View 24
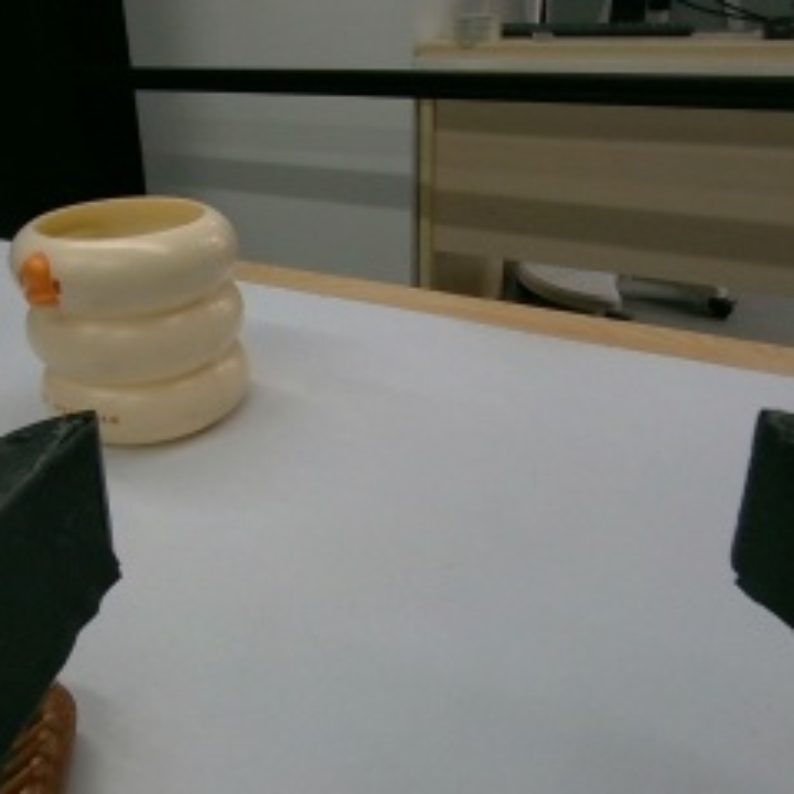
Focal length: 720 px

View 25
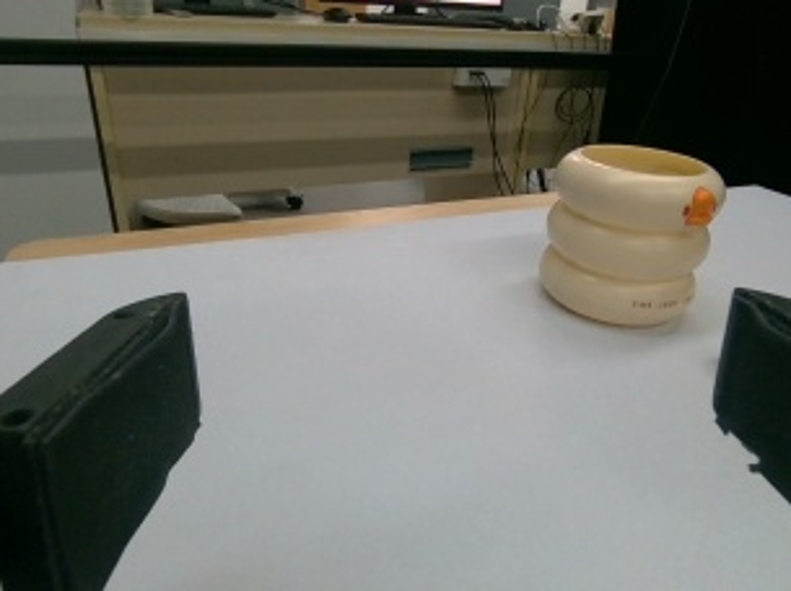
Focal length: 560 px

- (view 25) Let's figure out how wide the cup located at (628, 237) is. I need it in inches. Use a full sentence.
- Measured across, the cup located at (628, 237) comes to 4 inches.
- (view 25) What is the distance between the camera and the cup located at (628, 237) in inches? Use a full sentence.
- Relative to the camera, the cup located at (628, 237) sits at a depth of 13 inches.
